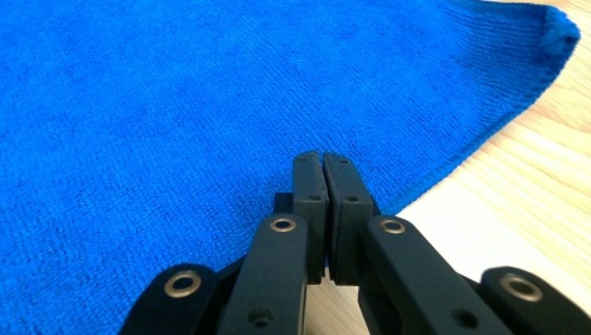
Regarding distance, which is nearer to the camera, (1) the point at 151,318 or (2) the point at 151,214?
(1) the point at 151,318

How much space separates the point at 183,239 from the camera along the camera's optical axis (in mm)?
117

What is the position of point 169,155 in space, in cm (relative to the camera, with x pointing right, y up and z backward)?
(-5.4, 0.5, -13.0)

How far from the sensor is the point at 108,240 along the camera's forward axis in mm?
117

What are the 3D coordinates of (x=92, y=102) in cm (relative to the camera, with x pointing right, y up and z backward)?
(-10.1, 3.2, -15.1)

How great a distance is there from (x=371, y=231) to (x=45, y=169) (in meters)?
0.137

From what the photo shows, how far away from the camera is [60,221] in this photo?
11.8 cm

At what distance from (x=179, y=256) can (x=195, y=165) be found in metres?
0.037

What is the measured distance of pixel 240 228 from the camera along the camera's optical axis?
119 millimetres

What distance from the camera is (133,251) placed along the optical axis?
11.5 cm

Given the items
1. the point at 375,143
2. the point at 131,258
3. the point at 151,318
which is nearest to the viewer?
the point at 151,318

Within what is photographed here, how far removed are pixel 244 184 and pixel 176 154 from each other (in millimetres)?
34

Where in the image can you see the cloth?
[173,90]

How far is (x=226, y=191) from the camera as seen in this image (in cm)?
12.3

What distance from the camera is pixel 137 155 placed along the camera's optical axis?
131mm

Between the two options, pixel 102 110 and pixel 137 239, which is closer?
pixel 137 239

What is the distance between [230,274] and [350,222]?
3.2 cm

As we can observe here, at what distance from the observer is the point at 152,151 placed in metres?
0.132
